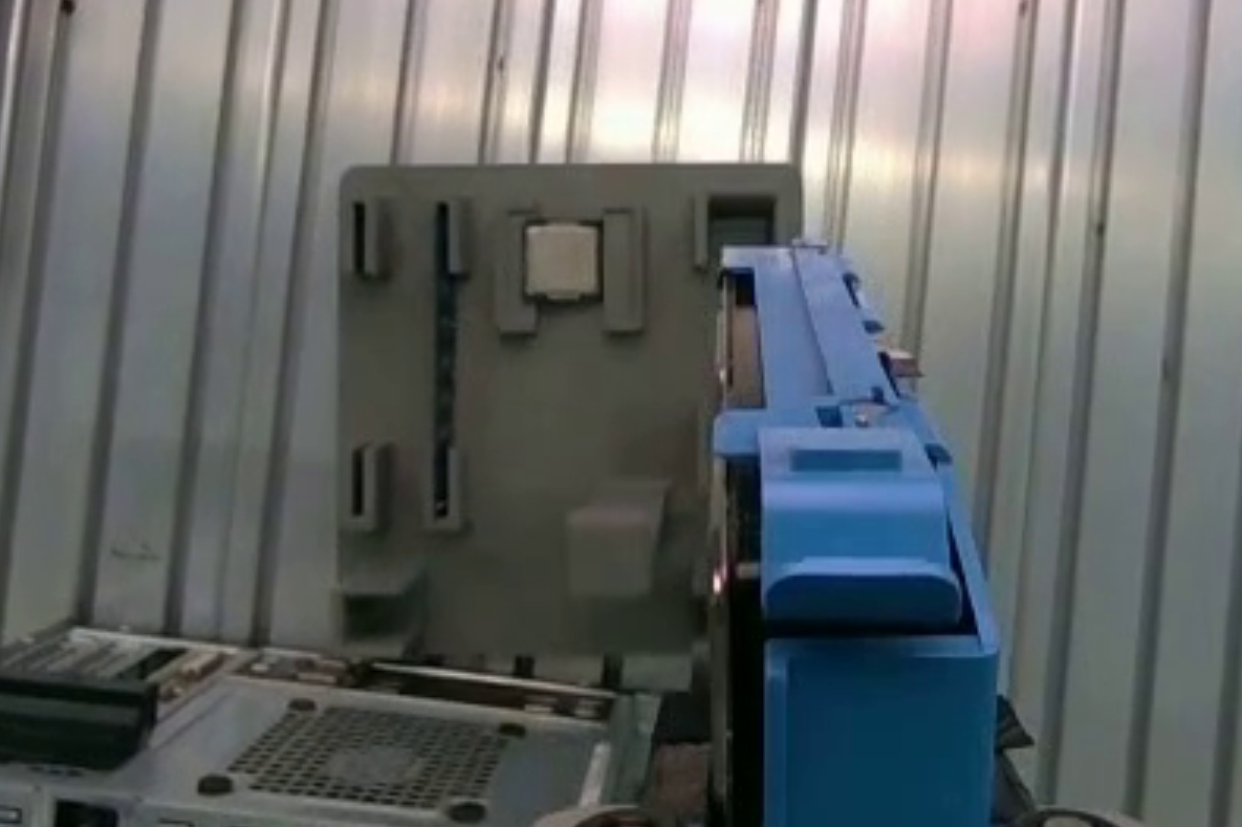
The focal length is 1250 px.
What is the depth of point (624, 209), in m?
0.56
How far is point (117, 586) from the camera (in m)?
0.56
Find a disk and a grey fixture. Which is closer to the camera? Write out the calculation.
Disk: pixel (837, 570), depth ≈ 10.6 cm
Grey fixture: pixel (567, 413), depth ≈ 55.6 cm
Depths: 10.6 < 55.6
Closer: disk
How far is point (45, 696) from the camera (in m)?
0.42
